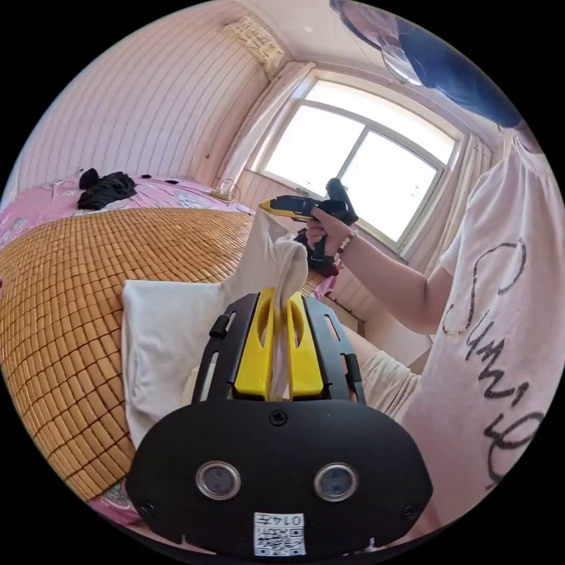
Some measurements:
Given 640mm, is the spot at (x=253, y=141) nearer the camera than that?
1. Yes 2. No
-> 2.
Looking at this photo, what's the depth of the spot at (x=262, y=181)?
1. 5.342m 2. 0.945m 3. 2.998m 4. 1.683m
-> 4.
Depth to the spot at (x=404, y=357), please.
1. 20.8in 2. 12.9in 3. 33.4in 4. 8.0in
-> 3.
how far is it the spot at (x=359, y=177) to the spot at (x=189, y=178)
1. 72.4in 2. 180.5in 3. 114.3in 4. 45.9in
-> 1.
